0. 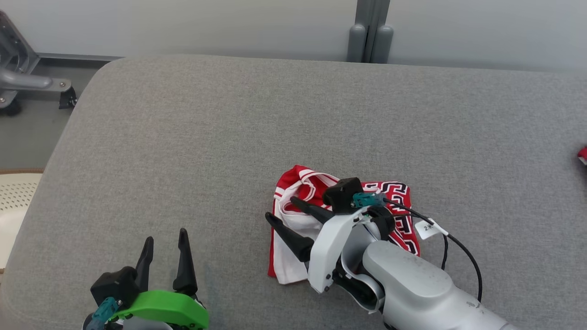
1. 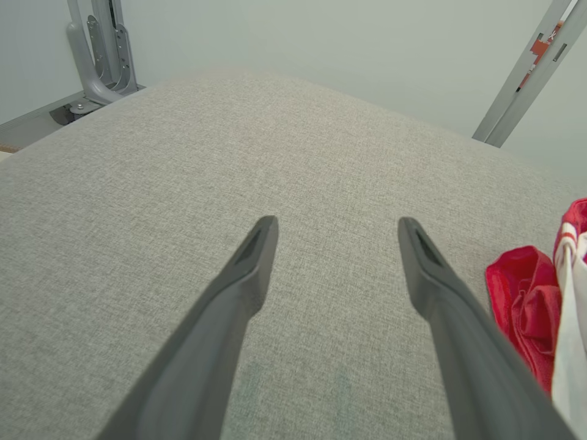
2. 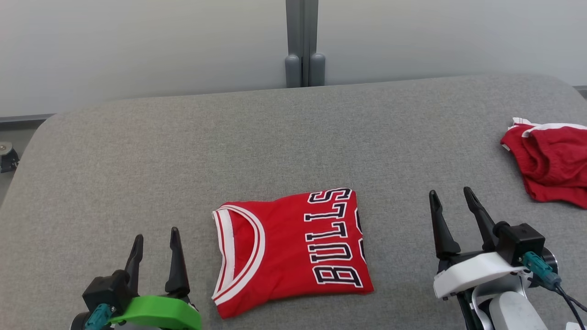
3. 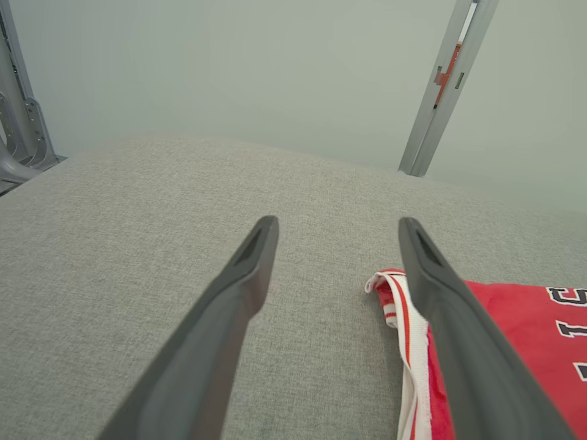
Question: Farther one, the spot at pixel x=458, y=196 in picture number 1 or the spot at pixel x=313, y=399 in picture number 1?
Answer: the spot at pixel x=458, y=196 in picture number 1

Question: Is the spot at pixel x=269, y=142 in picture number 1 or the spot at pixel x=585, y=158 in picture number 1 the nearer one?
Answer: the spot at pixel x=269, y=142 in picture number 1

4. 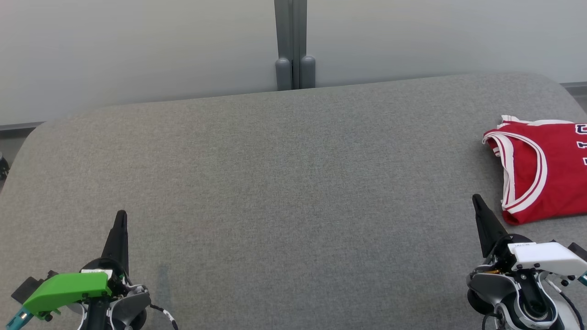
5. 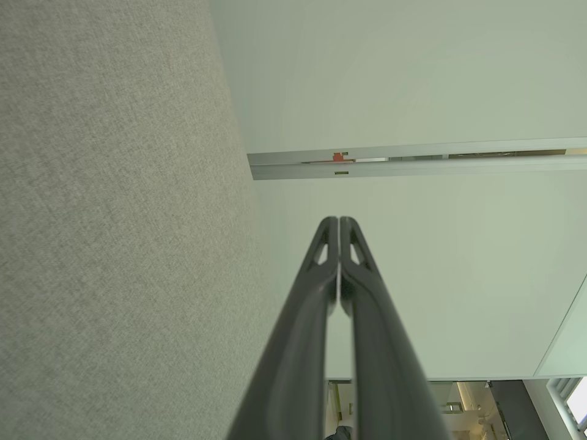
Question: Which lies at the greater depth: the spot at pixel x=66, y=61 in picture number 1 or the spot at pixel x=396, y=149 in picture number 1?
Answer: the spot at pixel x=66, y=61 in picture number 1

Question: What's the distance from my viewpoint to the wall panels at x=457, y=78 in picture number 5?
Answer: 575 millimetres

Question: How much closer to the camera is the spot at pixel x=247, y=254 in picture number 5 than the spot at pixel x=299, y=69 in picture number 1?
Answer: 324 millimetres

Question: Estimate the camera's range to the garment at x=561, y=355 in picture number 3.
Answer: 178 millimetres

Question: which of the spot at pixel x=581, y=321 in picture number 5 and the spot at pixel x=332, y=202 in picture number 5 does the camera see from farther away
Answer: the spot at pixel x=581, y=321 in picture number 5

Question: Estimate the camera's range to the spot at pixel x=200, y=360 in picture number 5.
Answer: 279 millimetres

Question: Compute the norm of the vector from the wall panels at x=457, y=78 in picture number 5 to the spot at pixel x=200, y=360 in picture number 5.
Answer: 672 millimetres

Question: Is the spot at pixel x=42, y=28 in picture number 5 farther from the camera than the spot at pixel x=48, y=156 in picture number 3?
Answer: no

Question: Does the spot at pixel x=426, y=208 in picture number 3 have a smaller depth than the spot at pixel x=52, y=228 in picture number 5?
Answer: no

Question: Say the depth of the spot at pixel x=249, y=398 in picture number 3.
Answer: 180 millimetres

